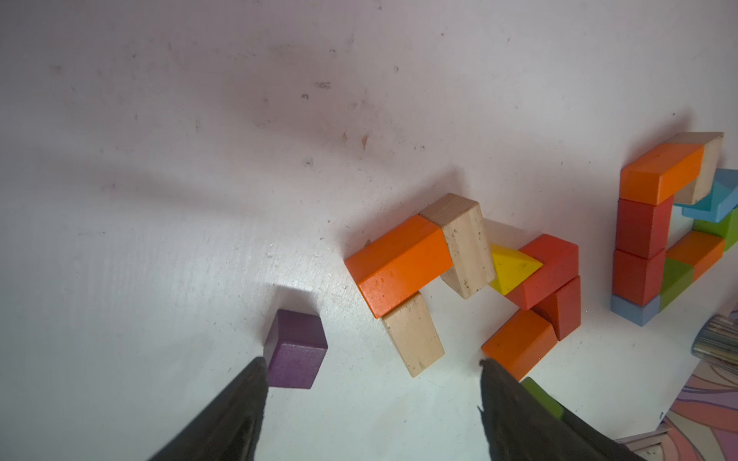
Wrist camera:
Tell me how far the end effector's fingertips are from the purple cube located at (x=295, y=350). Approx. 0.065 metres
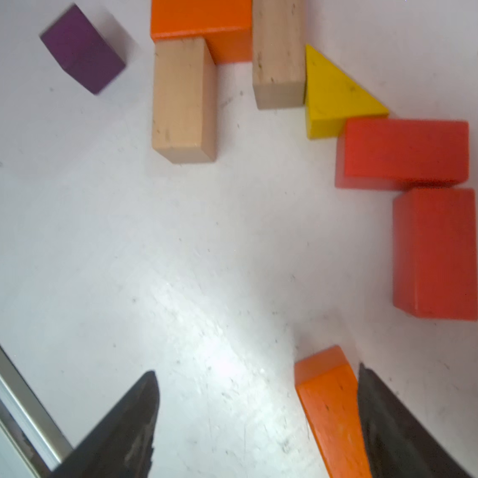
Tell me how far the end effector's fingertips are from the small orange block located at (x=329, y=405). Approx. 0.061 metres
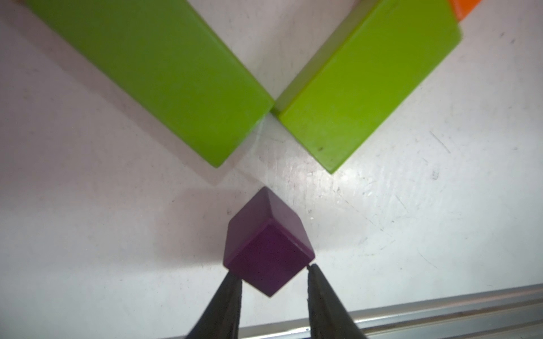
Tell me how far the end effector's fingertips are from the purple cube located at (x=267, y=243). Approx. 0.027 metres
